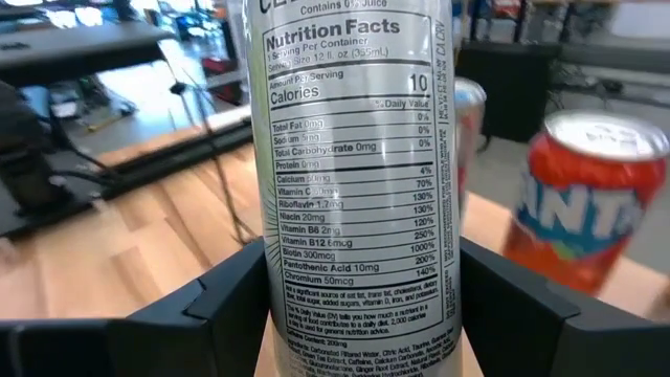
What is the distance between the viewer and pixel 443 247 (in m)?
0.08

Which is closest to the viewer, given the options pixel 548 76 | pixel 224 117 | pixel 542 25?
pixel 224 117

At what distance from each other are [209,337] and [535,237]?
20.6 centimetres

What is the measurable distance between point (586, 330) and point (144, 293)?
0.38 metres

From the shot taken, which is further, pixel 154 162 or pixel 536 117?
pixel 536 117

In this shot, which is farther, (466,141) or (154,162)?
(154,162)

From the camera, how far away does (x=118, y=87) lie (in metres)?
3.55

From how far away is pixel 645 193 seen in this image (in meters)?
0.17

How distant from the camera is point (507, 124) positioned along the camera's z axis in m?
2.15

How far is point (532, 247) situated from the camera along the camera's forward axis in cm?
21.0

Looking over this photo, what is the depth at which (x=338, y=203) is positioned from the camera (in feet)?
0.24

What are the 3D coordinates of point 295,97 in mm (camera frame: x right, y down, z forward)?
(-8, -20, 75)

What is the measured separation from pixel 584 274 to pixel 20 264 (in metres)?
0.55

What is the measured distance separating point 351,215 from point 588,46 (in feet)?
8.86

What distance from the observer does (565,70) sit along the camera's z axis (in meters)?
2.19

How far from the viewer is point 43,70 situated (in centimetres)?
60.7

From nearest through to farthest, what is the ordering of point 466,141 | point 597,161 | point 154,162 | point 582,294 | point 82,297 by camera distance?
point 582,294
point 597,161
point 466,141
point 82,297
point 154,162

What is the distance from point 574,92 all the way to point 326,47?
8.858ft

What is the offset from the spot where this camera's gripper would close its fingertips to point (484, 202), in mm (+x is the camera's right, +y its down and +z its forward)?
(146, -6, 239)

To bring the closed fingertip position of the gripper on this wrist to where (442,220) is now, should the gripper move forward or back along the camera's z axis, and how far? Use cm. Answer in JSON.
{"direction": "back", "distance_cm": 2.8}

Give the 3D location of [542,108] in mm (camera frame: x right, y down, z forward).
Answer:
(1278, -495, 2038)

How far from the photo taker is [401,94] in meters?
0.07

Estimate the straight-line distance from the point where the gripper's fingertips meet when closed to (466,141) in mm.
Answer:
156

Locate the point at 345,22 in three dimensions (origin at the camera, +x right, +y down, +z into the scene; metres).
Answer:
(0.003, -0.035, 0.071)

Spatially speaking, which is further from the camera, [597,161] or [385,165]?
[597,161]

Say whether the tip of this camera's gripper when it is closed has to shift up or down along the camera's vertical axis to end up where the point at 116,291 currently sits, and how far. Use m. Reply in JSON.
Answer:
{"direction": "down", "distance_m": 0.085}

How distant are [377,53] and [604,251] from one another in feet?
0.67
